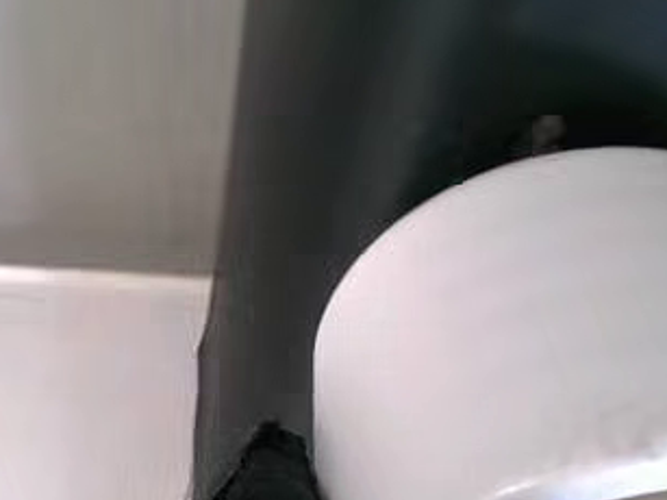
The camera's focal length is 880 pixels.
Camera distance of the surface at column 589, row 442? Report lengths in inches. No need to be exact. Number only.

3

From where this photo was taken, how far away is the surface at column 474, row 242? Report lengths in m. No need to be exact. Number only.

0.08

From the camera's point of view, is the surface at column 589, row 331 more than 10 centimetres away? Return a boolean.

False

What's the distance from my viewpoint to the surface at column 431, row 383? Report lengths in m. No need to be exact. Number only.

0.07

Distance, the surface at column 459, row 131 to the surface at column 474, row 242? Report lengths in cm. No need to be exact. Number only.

2

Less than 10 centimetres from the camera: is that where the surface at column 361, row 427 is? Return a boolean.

True

